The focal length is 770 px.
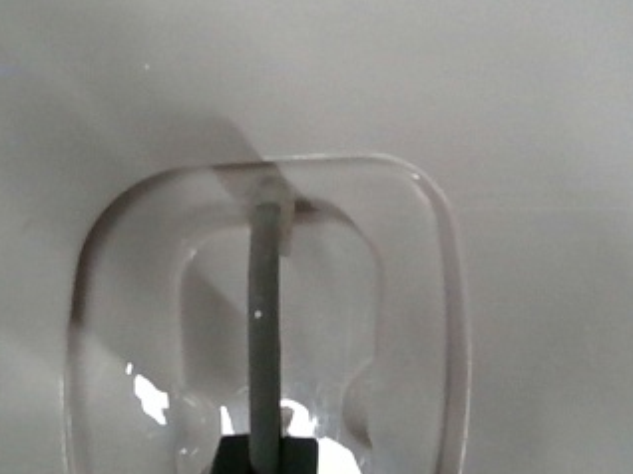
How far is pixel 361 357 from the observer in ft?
0.62

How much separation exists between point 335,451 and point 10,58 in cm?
11.7

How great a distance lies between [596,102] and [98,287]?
0.13m

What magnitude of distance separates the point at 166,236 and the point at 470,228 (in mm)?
73

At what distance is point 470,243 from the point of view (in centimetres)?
18.9

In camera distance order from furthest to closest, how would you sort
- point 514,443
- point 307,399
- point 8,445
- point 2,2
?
point 514,443 → point 307,399 → point 8,445 → point 2,2

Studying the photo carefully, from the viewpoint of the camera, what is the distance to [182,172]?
6.47 inches

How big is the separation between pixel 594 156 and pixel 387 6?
0.07m

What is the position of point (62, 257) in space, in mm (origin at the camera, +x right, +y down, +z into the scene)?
(-52, 4, 159)

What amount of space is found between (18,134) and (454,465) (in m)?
0.14

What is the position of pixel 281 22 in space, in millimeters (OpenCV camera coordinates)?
(-7, -45, 160)

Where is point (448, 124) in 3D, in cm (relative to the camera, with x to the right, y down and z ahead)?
(3.1, -2.6, 17.8)

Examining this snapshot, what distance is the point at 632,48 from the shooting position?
0.619 feet

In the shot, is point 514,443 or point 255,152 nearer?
point 255,152

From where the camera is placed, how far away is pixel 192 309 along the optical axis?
170 millimetres

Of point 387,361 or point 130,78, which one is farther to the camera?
point 387,361

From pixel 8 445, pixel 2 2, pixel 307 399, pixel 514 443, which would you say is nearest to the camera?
pixel 2 2

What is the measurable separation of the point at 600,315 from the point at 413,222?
0.06 m

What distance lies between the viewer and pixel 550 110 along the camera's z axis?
7.29 inches

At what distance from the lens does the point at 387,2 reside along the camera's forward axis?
166mm

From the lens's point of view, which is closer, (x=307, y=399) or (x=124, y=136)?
(x=124, y=136)

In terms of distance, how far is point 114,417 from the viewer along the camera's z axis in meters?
0.17

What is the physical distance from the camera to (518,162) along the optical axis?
0.19m
